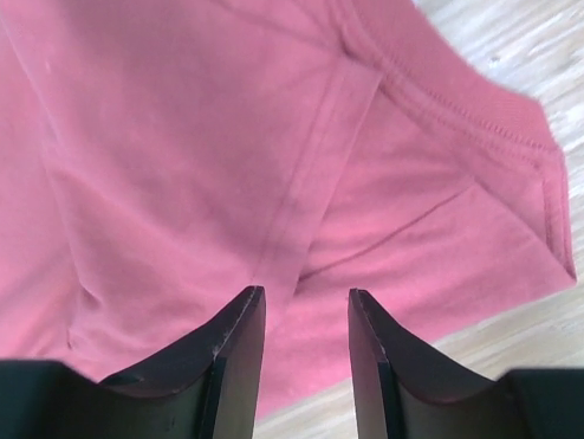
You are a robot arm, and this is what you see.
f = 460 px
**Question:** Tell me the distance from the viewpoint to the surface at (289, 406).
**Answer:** approx. 273 millimetres

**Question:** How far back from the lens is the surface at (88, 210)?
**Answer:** approx. 245 millimetres

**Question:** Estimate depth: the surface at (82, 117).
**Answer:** approx. 230 millimetres

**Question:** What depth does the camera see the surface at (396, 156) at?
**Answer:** approx. 222 millimetres

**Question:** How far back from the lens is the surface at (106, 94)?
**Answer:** approx. 226 millimetres

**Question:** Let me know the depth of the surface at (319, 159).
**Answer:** approx. 226 millimetres

